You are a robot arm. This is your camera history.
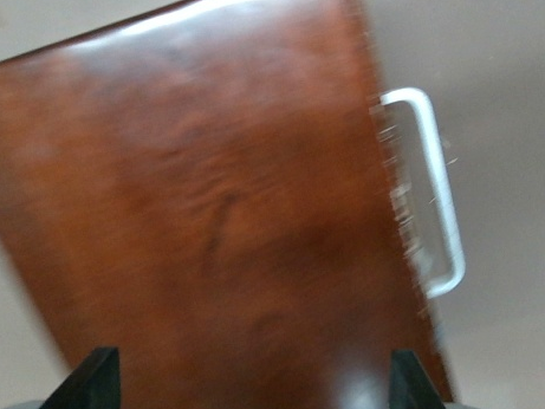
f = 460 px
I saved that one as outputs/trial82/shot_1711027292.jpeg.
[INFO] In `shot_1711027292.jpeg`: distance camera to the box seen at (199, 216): 291mm
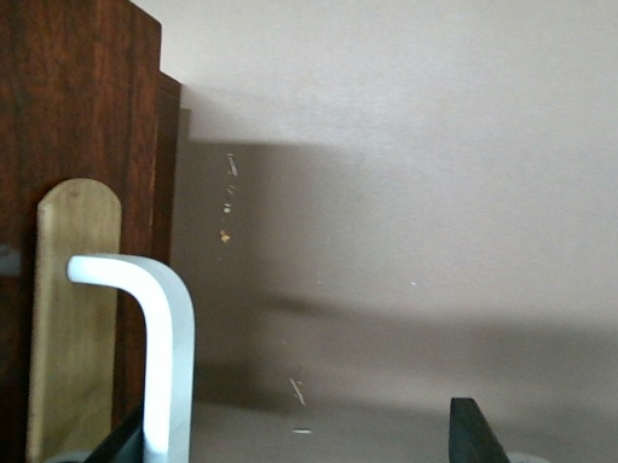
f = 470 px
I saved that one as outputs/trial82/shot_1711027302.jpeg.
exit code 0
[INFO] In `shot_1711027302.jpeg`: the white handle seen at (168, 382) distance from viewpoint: 127mm
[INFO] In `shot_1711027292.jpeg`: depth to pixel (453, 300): 538mm
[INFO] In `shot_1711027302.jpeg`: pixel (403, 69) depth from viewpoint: 263mm
